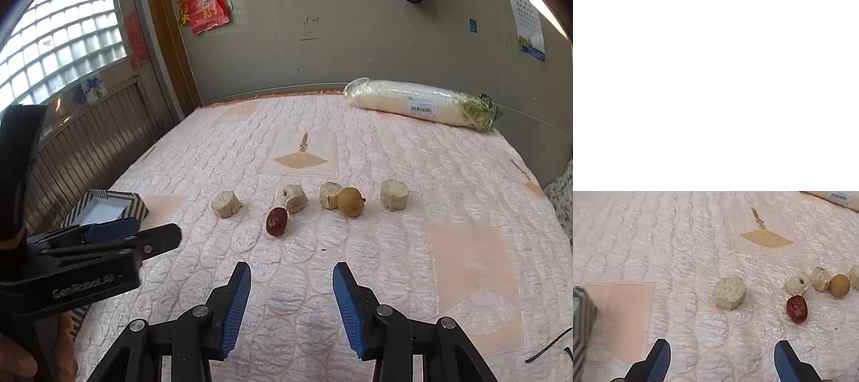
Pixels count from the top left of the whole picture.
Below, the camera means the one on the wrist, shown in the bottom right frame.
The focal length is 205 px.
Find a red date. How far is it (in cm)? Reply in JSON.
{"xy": [796, 309], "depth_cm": 18.7}
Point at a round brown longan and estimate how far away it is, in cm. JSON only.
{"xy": [839, 286], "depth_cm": 20.8}
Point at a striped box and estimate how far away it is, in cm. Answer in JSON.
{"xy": [582, 324], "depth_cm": 14.6}
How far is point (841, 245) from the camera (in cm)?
29.1
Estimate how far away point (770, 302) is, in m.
0.208
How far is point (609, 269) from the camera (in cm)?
21.2
